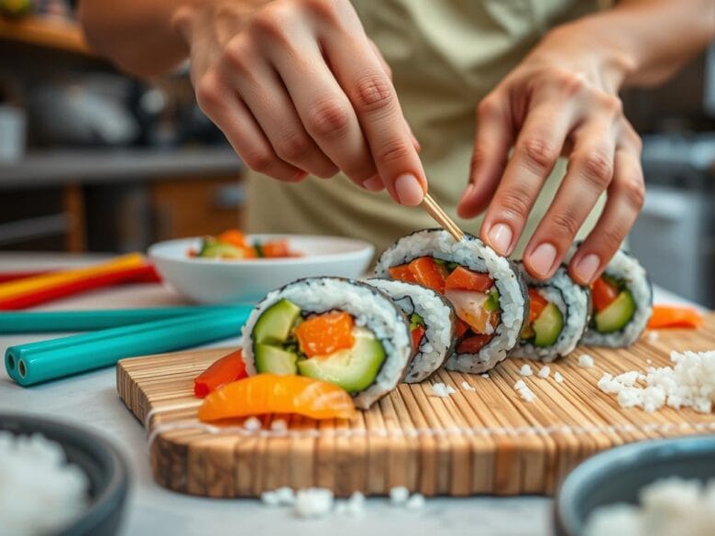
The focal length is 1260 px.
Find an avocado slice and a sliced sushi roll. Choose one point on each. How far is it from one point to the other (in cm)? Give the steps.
Avocado slice: at (348, 364), depth ≈ 45.2 cm
Sliced sushi roll: at (330, 337), depth ≈ 45.4 cm
Gap across the image ≈ 1.2 cm
Depth gap = 45.4 - 45.2 = 0.2 cm
Distance = √(gap across the image² + depth gap²) = √(1.2² + 0.2²) = 1.2 cm
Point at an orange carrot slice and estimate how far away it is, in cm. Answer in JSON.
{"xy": [277, 398], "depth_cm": 43.5}
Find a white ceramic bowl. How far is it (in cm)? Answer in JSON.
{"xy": [257, 270], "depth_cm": 62.0}
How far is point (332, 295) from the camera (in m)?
0.46
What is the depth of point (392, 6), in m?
0.75
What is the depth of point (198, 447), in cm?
41.1
